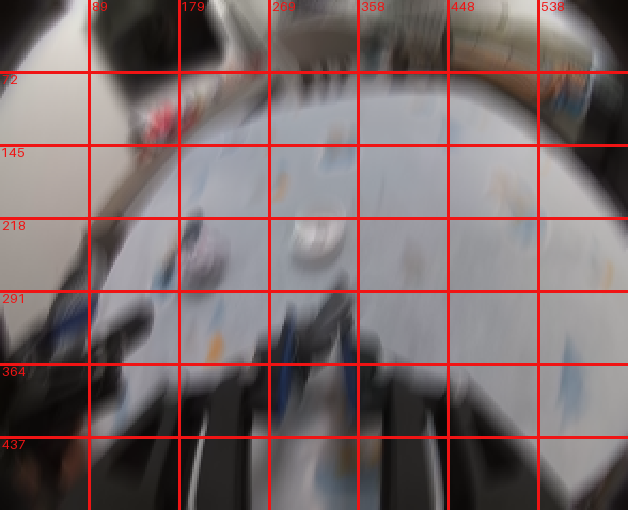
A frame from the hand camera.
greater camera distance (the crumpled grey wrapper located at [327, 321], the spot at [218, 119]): the spot at [218, 119]
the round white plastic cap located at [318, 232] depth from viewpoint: 193 millimeters
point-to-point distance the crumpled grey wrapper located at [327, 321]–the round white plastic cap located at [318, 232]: 104 millimeters
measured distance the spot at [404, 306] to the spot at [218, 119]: 1460 millimeters
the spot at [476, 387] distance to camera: 101 millimeters
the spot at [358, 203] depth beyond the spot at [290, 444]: 95 millimeters
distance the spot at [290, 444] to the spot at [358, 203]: 191 millimeters
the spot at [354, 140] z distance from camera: 273 millimeters
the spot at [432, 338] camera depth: 126 millimeters
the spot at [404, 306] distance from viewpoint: 142 millimeters
